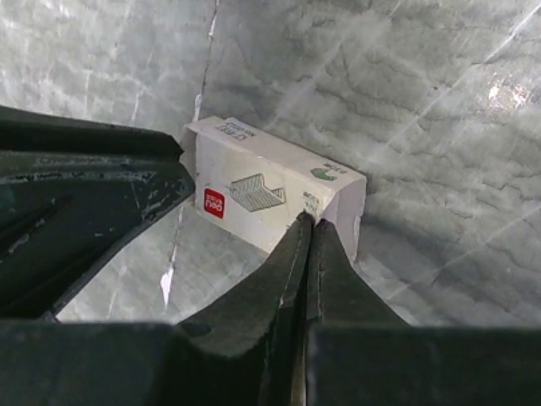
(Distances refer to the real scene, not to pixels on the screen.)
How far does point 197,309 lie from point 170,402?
200mm

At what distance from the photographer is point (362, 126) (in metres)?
0.141

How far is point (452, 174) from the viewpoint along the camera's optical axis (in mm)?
127

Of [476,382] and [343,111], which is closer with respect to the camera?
[476,382]

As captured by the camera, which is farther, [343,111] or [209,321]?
[343,111]

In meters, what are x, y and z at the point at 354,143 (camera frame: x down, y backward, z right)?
(-0.017, -0.145, 0.024)

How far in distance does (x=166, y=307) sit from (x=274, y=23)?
0.492 feet

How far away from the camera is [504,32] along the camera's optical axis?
0.106 m

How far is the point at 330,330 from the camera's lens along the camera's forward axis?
0.113ft

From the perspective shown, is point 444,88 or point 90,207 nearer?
point 444,88

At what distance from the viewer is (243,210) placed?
163 mm

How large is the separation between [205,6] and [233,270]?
0.316 ft

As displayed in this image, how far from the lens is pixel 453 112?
12.1 centimetres

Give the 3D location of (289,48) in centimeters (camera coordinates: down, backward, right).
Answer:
(-4.4, -14.9, 0.5)

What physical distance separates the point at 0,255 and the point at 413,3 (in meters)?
0.122

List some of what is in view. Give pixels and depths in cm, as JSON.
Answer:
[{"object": "box", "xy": [265, 190], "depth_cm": 15.3}]

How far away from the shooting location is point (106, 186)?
0.150 m

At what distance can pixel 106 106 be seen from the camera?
0.742 ft
